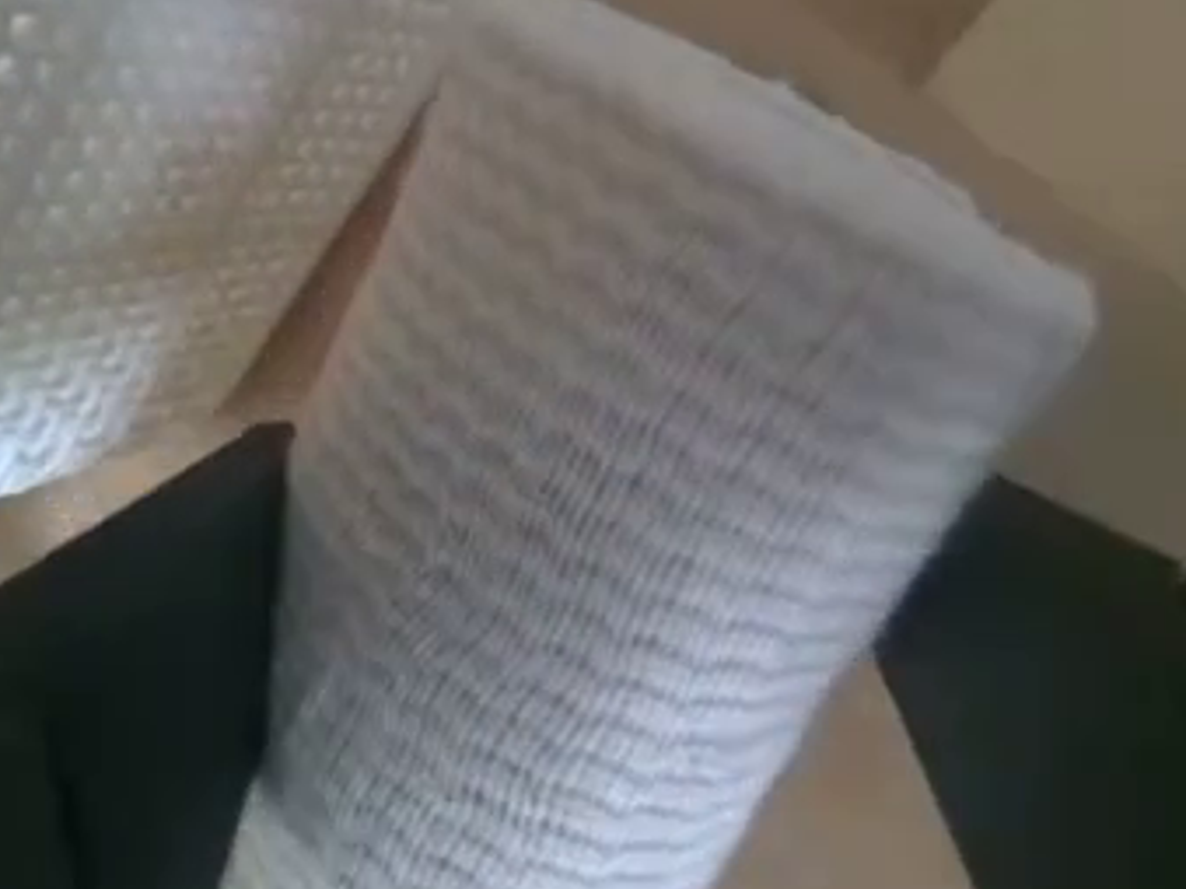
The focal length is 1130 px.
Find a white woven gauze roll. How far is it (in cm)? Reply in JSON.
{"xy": [634, 526], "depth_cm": 7.2}
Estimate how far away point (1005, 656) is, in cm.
7.7
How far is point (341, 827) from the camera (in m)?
0.082
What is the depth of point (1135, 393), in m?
0.093
